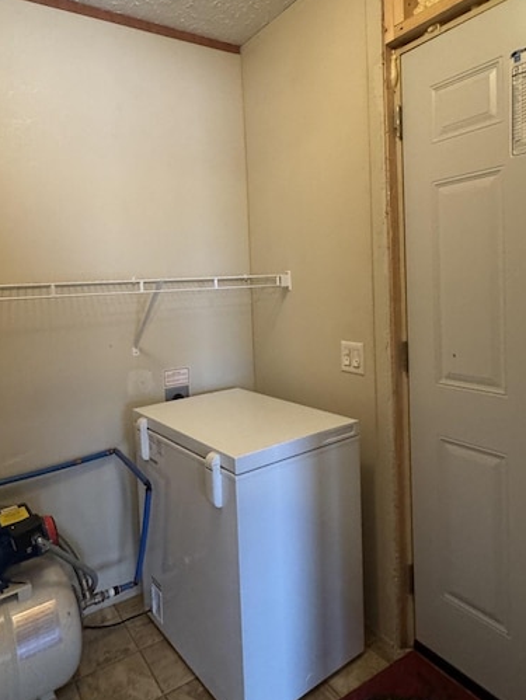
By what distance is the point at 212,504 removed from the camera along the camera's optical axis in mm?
1492

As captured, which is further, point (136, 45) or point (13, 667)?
point (136, 45)

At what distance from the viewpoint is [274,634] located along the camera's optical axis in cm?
155

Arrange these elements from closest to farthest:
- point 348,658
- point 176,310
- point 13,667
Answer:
point 13,667 → point 348,658 → point 176,310

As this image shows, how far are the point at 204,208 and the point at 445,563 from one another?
68.8 inches

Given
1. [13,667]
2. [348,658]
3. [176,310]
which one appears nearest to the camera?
[13,667]

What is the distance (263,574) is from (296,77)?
1.91 m

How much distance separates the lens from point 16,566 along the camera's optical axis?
65.3 inches

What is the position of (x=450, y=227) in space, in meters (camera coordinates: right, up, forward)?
(0.60, 0.41, 1.50)

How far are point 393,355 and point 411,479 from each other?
1.50 ft

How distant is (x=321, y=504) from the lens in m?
1.62

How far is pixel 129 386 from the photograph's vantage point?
205 cm

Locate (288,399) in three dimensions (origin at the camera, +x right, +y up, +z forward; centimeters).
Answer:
(11, -21, 221)

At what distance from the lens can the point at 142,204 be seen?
6.55 ft

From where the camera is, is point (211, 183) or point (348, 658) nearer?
point (348, 658)

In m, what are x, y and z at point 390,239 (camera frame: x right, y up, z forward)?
(0.45, 0.40, 1.63)

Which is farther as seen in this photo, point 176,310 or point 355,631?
point 176,310

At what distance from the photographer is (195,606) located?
1.69 metres

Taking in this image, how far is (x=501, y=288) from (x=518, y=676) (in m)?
1.18

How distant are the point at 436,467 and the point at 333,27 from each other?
1695mm

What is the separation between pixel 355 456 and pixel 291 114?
1.46 m

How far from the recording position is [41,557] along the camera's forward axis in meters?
1.70

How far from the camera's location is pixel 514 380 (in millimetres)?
1421
